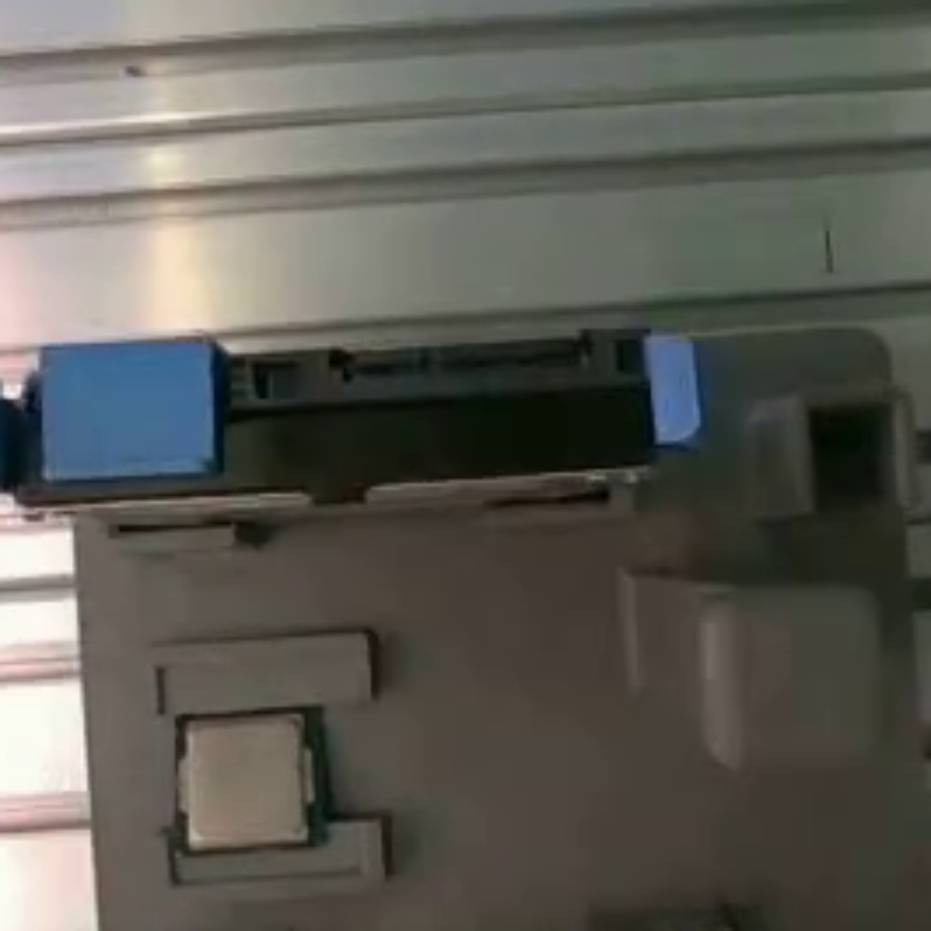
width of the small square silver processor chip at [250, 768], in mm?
33
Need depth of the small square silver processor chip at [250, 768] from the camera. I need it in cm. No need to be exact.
35
